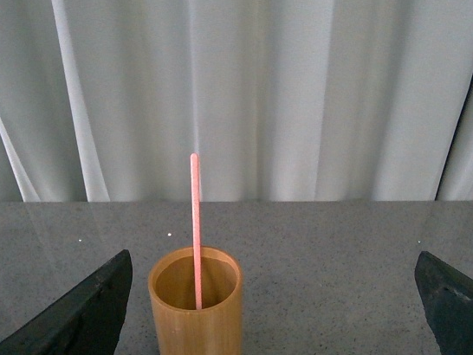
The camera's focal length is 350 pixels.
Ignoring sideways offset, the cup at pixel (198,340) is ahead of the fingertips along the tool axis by 10.2 cm.
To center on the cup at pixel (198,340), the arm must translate left.
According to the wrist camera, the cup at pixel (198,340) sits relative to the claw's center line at 18.2 cm down.
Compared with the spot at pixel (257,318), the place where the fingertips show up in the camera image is higher.
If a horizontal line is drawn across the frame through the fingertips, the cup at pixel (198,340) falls below it.
